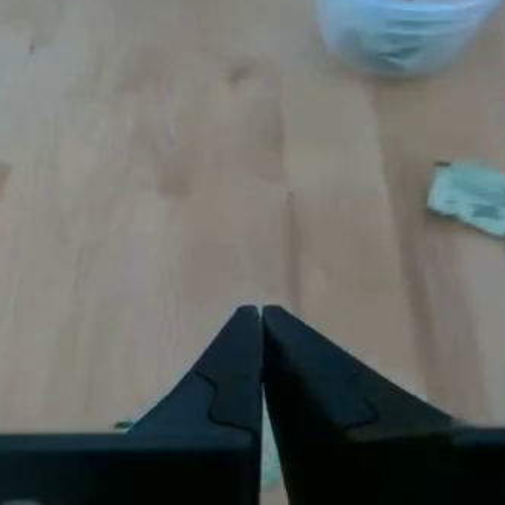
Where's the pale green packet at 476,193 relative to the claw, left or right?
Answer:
right
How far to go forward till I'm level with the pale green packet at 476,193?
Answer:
around 0.119 m
